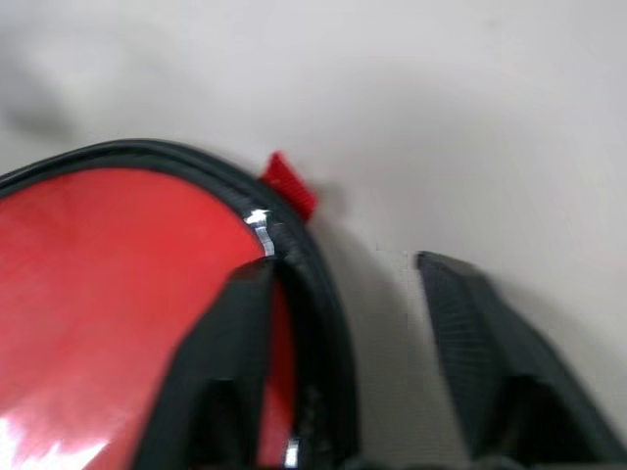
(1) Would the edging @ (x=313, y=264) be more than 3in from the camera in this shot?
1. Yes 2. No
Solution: 1.
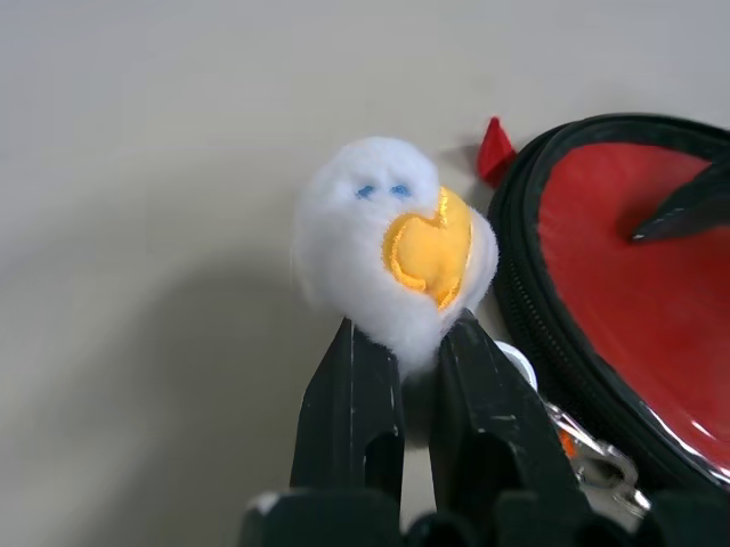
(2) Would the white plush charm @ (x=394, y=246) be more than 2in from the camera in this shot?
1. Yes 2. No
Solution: 1.
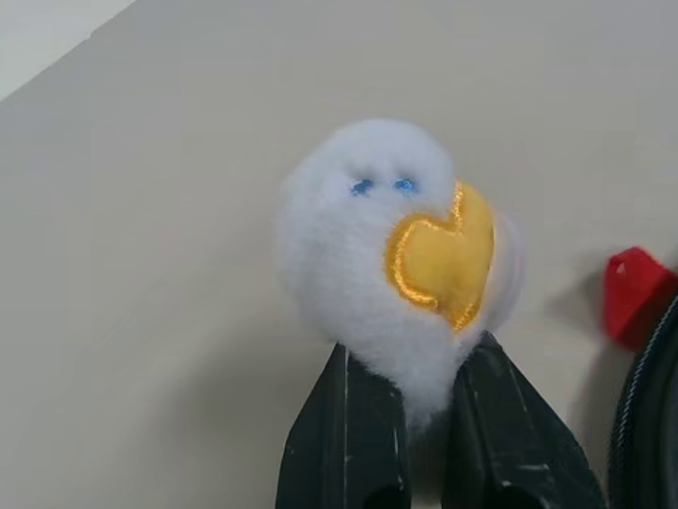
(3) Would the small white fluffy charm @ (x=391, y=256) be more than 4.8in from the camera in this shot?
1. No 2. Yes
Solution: 1.
